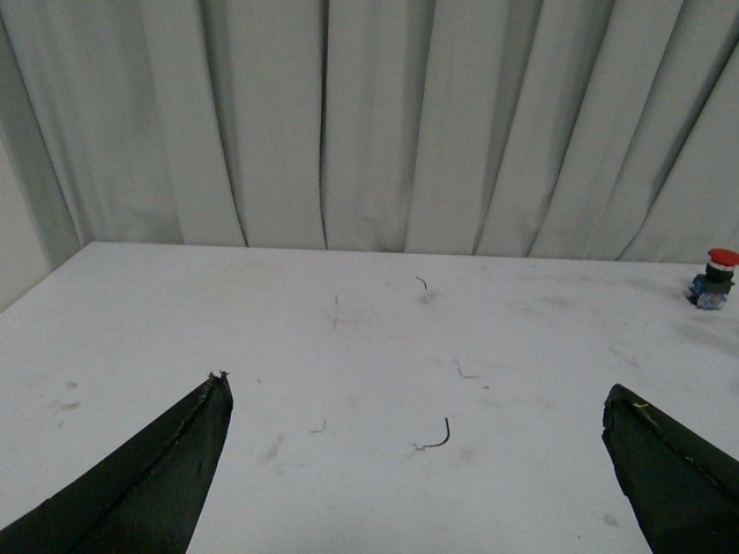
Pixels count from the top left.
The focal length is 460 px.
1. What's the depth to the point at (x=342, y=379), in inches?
18.6 inches
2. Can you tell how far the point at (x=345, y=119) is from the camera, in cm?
58.0 centimeters
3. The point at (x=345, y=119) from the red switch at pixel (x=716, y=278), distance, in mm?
519 millimeters
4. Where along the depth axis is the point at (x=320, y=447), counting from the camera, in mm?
396 millimeters
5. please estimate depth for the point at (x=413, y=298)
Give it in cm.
60.4 centimeters
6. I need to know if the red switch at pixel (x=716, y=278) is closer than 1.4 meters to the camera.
Yes
